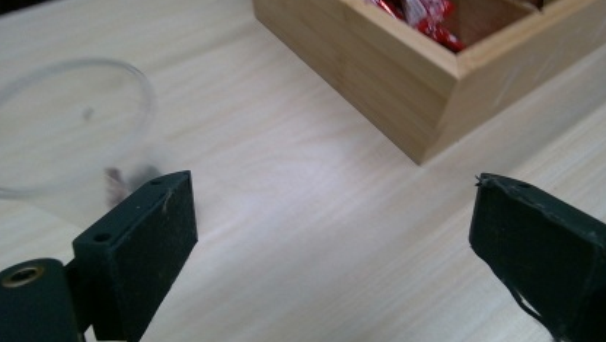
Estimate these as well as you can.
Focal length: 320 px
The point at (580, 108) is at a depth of 0.24 m.
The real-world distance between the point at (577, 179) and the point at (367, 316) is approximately 0.17 m.
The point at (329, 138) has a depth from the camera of 0.23 m.
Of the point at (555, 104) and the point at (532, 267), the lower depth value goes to the point at (532, 267).
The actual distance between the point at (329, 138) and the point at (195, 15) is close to 0.22 m.
